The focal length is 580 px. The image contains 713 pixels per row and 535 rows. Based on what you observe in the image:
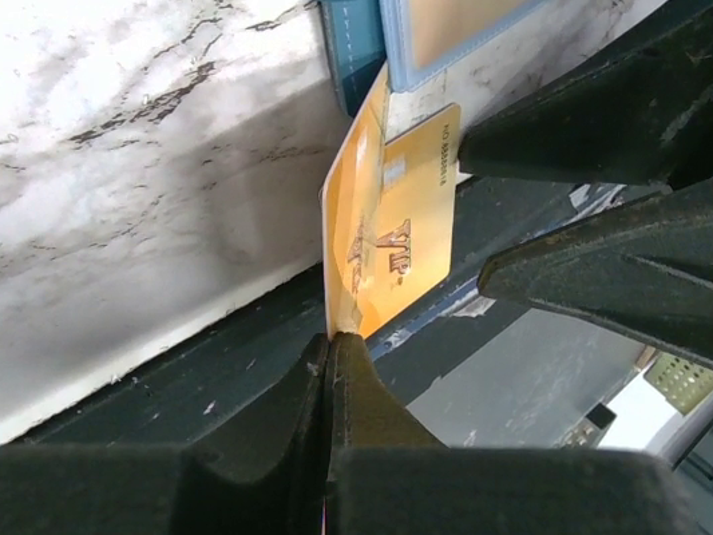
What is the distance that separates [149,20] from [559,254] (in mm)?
102

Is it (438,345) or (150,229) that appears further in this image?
(438,345)

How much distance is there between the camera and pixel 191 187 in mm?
129

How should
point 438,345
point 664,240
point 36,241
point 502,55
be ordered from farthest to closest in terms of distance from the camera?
point 438,345, point 502,55, point 664,240, point 36,241

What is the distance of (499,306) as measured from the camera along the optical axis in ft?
0.959

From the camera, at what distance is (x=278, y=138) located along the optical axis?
0.137m

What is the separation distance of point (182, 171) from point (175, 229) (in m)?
0.015

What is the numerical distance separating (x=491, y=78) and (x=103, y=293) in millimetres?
127

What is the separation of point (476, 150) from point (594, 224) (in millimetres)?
57

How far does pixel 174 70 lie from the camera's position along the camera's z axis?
4.32 inches

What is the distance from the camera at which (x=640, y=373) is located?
2.824ft

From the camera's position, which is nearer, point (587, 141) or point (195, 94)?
point (195, 94)

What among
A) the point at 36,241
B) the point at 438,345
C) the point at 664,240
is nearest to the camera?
the point at 36,241

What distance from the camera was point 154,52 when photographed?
0.347 feet

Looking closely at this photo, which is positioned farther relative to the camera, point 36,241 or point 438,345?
point 438,345

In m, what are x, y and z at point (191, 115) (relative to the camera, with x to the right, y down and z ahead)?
(-0.033, -0.031, 0.118)

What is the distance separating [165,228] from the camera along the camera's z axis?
0.427ft

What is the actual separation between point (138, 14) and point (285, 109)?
0.132 ft

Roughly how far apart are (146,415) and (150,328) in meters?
0.034

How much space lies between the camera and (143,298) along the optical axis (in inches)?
5.44

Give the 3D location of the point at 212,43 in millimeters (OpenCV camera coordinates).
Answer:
(-28, -43, 112)

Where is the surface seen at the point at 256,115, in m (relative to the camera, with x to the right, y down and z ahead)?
(-0.022, -0.034, 0.129)

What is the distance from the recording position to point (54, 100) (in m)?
0.099
